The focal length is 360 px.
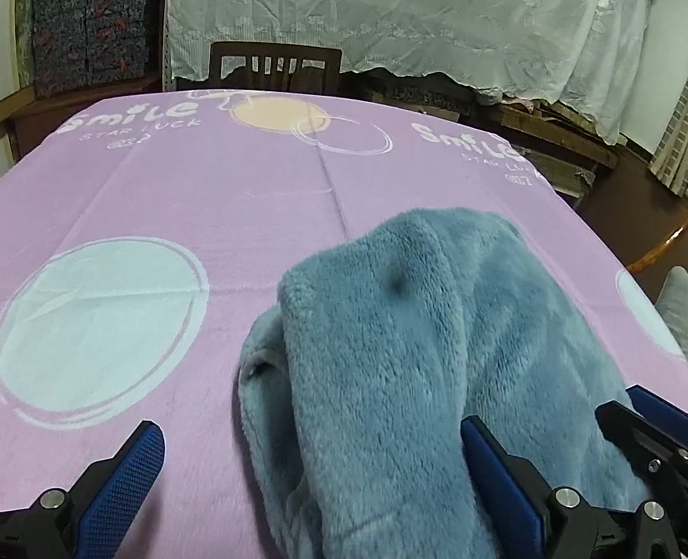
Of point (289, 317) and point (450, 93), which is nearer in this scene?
point (289, 317)

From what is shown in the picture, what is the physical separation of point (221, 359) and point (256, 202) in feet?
0.576

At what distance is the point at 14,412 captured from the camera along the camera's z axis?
120 millimetres

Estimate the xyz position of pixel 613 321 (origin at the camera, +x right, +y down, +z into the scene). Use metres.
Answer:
(0.299, 0.035, 0.313)

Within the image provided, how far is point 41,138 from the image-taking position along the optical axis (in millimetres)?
902

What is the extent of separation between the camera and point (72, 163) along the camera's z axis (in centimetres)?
33.4

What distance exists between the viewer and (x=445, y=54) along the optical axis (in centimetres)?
104.4

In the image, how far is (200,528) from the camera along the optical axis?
0.114m

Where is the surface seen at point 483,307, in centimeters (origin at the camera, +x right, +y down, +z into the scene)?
(5.1, 0.9, 12.4)

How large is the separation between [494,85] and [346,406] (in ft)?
4.605

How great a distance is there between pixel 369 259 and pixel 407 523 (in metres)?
0.084

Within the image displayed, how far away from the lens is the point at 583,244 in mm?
442

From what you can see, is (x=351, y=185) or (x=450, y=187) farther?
(x=450, y=187)

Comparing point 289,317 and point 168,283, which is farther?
point 168,283

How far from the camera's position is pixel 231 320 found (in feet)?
0.679

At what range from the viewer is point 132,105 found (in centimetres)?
50.1

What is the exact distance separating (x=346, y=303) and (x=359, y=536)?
68mm

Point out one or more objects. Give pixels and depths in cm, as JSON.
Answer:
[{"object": "blue fleece garment", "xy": [396, 334], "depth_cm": 10.5}, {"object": "pink printed cloth", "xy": [133, 187], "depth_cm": 30.4}, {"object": "dark wooden chair", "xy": [276, 65], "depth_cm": 84.4}]
